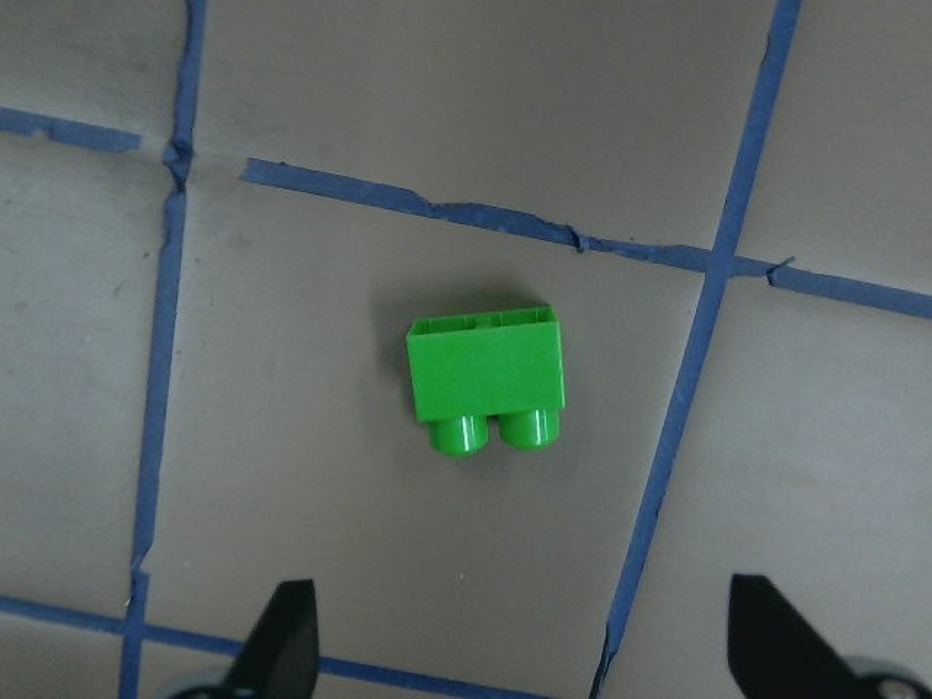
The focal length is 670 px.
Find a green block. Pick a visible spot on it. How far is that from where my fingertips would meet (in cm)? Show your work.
Where the fingertips would meet: at (520, 598), depth ≈ 16.0 cm
Green block: at (481, 364), depth ≈ 27.5 cm
Forward = object depth − fingertip depth = 27.5 − 16.0 = 11.5 cm
Right of the fingertips ≈ -0.8 cm
Down from the fingertips ≈ -5.2 cm
Total distance = √(forward² + right² + down²) = √(11.5² + (-0.8)² + (-5.2)²) = 12.6 cm
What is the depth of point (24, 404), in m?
0.32
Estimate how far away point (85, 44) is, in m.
0.28
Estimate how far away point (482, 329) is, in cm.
27.2
